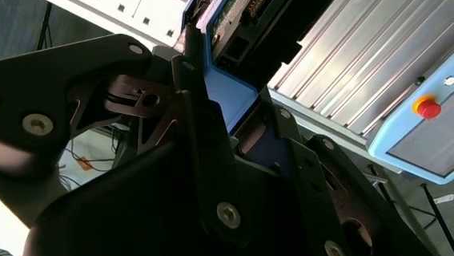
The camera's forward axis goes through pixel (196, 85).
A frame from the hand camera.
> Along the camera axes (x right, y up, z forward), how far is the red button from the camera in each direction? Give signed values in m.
(0.351, -0.036, 0.477)
